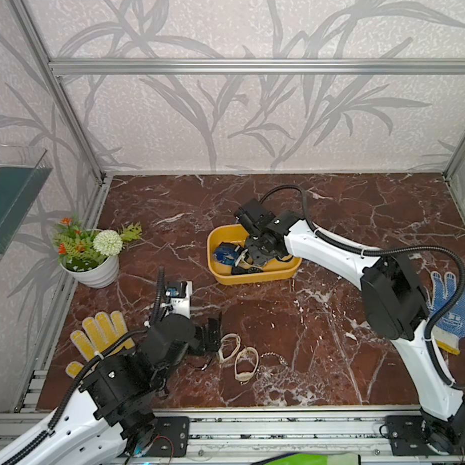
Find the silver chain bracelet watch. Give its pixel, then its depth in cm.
(282, 360), 84.4 cm
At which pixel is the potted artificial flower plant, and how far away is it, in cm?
(91, 259), 90.1 cm
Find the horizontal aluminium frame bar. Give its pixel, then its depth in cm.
(464, 66), 95.6 cm
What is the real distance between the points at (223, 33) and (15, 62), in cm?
49.2
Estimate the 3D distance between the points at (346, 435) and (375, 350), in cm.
19.5
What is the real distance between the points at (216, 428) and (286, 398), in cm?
15.8
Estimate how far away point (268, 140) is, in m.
1.180
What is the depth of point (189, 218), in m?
1.117
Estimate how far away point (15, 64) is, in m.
0.861
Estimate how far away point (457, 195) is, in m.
1.223
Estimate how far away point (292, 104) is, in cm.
108.0
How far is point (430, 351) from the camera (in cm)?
60.8
